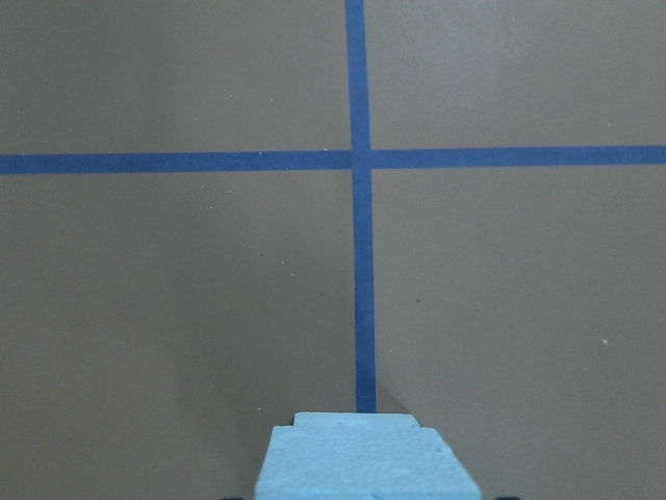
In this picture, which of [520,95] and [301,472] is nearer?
[301,472]

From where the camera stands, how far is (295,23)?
25.2 centimetres

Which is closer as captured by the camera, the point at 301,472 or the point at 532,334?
the point at 301,472

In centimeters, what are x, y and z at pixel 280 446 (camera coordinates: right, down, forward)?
(-1.8, 6.6, 16.3)

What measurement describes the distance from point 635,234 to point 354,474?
199 millimetres

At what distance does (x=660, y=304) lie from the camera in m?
0.248

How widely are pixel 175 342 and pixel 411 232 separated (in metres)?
0.132

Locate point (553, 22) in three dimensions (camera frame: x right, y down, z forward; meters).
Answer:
(0.116, -0.121, 0.255)

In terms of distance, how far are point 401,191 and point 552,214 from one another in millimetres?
79

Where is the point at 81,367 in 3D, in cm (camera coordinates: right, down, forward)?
(-12.5, 5.7, 24.1)

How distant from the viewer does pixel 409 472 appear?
0.146 m

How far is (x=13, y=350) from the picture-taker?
24.0 cm

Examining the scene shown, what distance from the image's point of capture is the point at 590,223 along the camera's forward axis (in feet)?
0.820

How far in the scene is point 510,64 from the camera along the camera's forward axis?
0.831 ft

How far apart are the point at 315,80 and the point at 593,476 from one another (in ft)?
0.809

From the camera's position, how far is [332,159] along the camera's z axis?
249 millimetres

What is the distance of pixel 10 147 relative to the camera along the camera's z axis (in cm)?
24.5

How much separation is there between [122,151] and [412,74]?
155 mm

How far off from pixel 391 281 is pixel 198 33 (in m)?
0.163

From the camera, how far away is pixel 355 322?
24.5 cm
